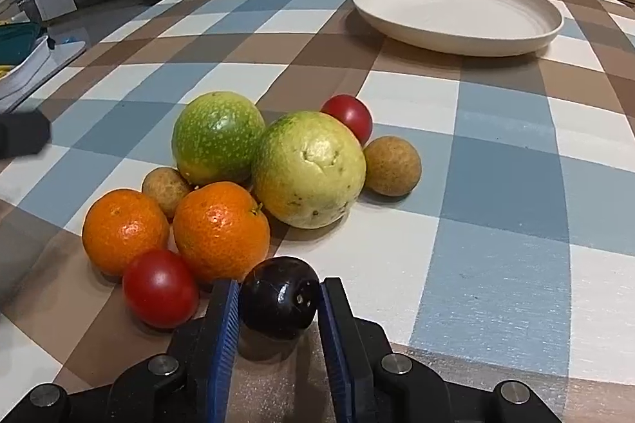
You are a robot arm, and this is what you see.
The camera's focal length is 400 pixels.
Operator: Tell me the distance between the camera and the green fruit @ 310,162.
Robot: 146 millimetres, roughly.
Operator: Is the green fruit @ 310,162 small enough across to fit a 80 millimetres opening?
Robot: yes
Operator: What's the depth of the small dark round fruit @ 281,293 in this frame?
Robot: Roughly 115 millimetres from the viewpoint.
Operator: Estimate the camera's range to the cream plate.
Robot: Somewhere near 314 millimetres.
